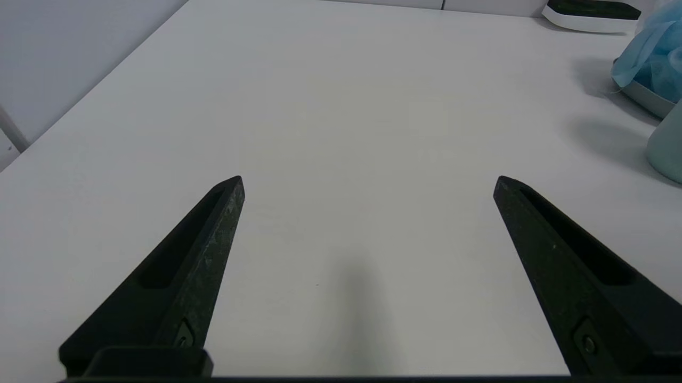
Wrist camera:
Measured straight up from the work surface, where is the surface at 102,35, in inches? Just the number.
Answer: 1.2
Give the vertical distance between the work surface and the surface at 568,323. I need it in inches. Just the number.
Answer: 3.8
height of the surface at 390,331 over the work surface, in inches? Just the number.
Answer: 0.0
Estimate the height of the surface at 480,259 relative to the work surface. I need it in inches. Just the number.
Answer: 0.0
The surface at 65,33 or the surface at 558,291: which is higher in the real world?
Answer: surface at 558,291
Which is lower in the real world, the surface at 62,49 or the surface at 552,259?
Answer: surface at 62,49
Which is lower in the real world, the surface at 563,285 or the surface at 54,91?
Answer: surface at 54,91
